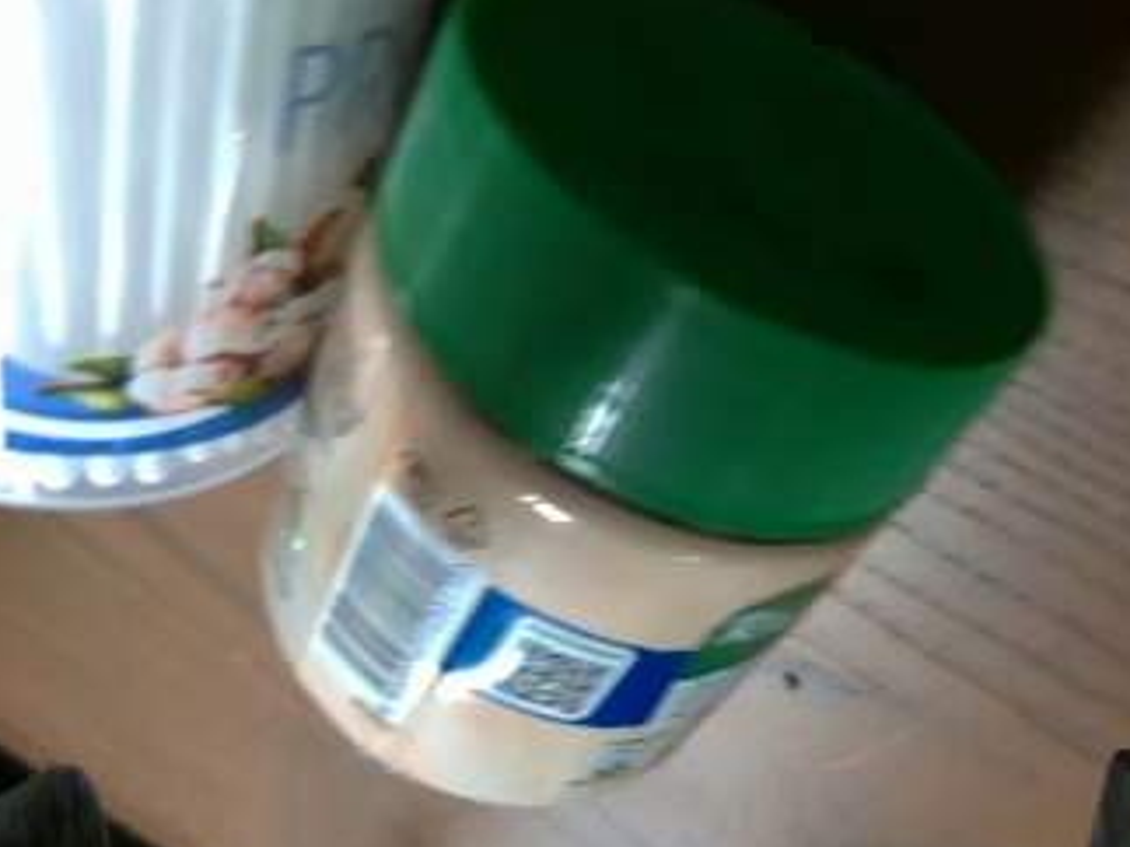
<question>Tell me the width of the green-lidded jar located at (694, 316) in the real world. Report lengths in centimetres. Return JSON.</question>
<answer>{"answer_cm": 5.6}</answer>
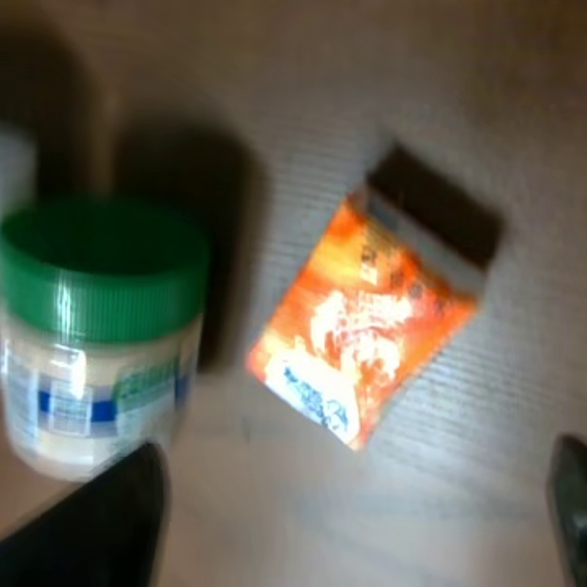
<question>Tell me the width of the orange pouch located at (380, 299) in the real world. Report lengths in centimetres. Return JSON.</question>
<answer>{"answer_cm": 4.6}</answer>
